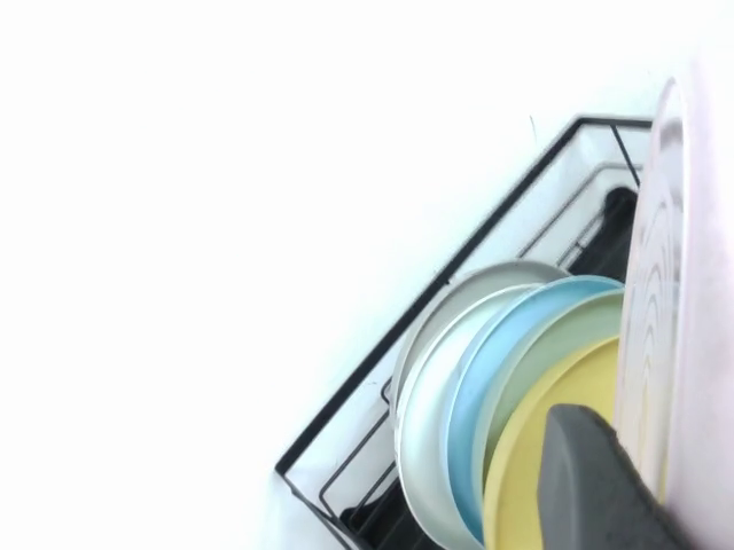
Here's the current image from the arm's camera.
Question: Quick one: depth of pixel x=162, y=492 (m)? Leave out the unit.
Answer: 0.502

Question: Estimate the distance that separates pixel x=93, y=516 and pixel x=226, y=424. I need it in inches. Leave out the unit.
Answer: 4.2

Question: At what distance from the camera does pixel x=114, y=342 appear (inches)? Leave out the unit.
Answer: 18.3

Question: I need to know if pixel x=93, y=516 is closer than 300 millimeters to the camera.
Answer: no

